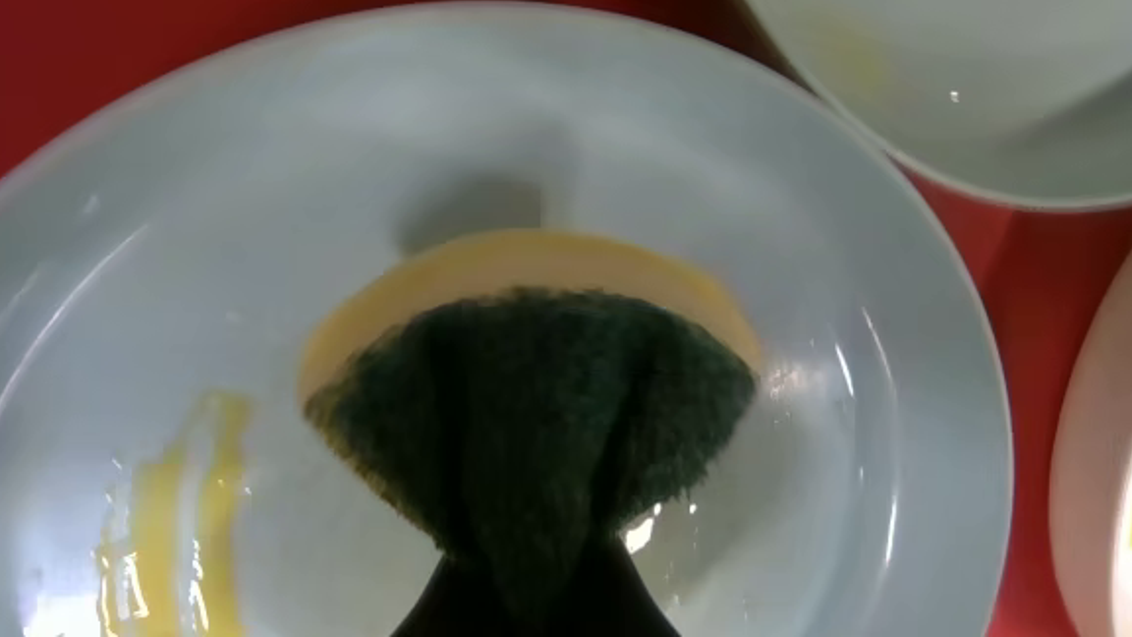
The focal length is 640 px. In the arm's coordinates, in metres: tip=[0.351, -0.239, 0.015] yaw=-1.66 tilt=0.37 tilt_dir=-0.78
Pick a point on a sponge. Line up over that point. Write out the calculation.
Sponge: pixel (525, 400)
Spot straight below the gripper: (509, 450)
Error right in the picture ~ -0.003 m
Error up in the picture ~ 0.021 m
Picture right, in the arm's axes = (cos(yaw), sin(yaw)) = (cos(-1.66), sin(-1.66)) = (-0.089, -0.996)
Picture up, in the arm's axes = (-sin(yaw), cos(yaw)) = (0.996, -0.089)
Move = error right * picture right + error up * picture up = -0.003 * (-0.089, -0.996) + 0.021 * (0.996, -0.089) = (0.021, 0.001) m
Target = tip + move = (0.351, -0.239) + (0.021, 0.001) = (0.372, -0.238) m
Length of the move = sqrt(0.021**2 + 0.001**2) = 0.021 m
Already lined up (within 0.02 m)? 0.021 >= 0.02, so no
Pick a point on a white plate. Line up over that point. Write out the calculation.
White plate: pixel (128, 286)
Spot straight below the gripper: (509, 450)
Error right in the picture ~ -0.059 m
Error up in the picture ~ 0.032 m
Picture right, in the arm's axes = (cos(yaw), sin(yaw)) = (cos(-1.66), sin(-1.66)) = (-0.089, -0.996)
Picture up, in the arm's axes = (-sin(yaw), cos(yaw)) = (0.996, -0.089)
Move = error right * picture right + error up * picture up = -0.059 * (-0.089, -0.996) + 0.032 * (0.996, -0.089) = (0.037, 0.056) m
Target = tip + move = (0.351, -0.239) + (0.037, 0.056) = (0.388, -0.183) m
Length of the move = sqrt(0.037**2 + 0.056**2) = 0.067 m
Already lined up (within 0.02 m)? 0.067 >= 0.02, so no
